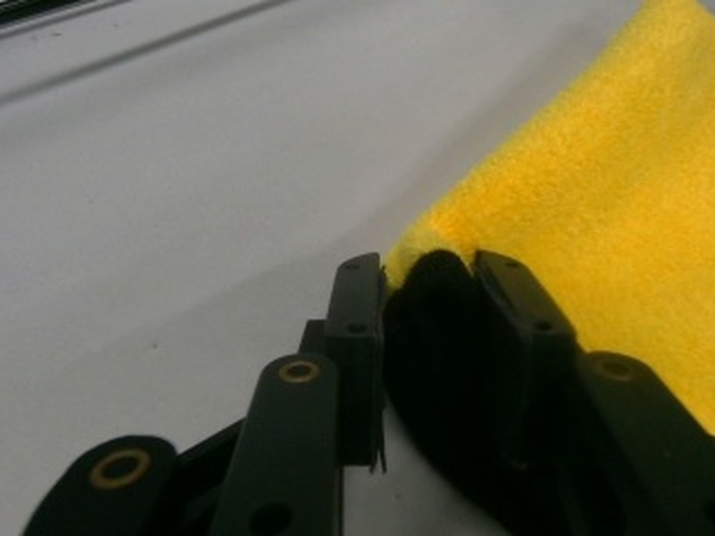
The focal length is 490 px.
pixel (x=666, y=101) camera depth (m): 0.126
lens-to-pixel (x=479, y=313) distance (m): 0.089
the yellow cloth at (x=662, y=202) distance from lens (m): 0.124
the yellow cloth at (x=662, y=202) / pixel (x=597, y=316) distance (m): 0.044
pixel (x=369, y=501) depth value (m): 0.100
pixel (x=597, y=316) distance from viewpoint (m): 0.104
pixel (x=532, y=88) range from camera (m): 0.151
